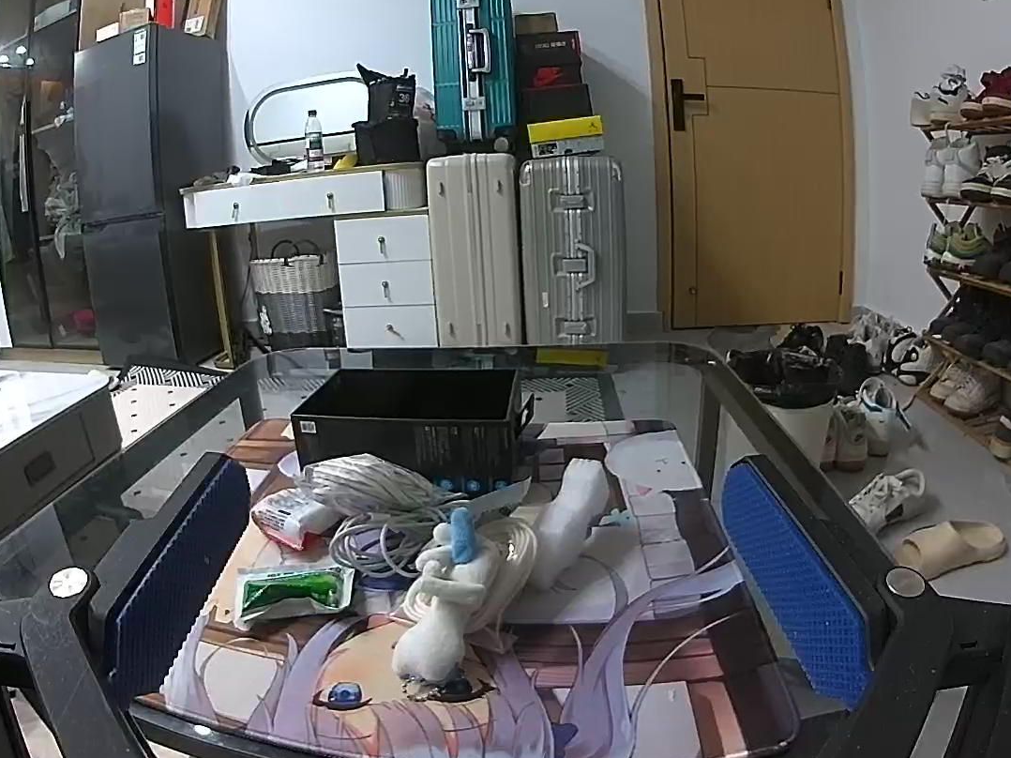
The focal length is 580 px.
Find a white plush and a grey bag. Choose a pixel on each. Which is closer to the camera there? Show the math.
White plush: at (565, 520), depth ≈ 33.5 cm
Grey bag: at (571, 198), depth ≈ 179.9 cm
Comparison: 33.5 < 179.9
Answer: white plush
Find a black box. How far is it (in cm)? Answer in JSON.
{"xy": [451, 427], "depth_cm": 41.6}
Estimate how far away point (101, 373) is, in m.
2.018
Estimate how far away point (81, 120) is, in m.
1.898
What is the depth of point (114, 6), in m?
2.052
